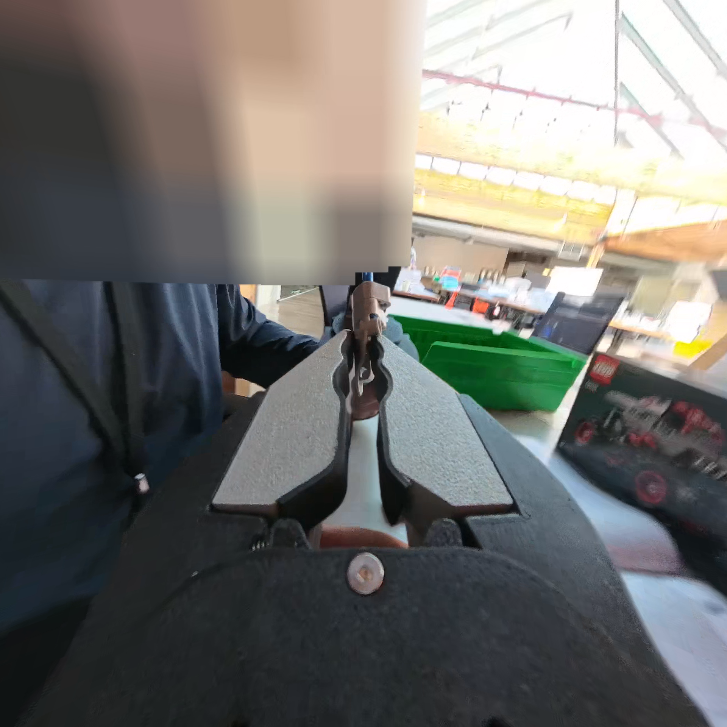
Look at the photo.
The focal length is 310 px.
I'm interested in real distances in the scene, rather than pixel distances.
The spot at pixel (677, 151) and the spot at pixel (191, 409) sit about 7.272 m from each other.
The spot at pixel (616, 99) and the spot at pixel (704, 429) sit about 6.437 m from each other.
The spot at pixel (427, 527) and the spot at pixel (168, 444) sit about 0.278 m from each other.
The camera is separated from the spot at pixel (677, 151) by 4.590 m.
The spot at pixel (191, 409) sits 0.301 m from the camera.
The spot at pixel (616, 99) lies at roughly 4.294 m from the camera.
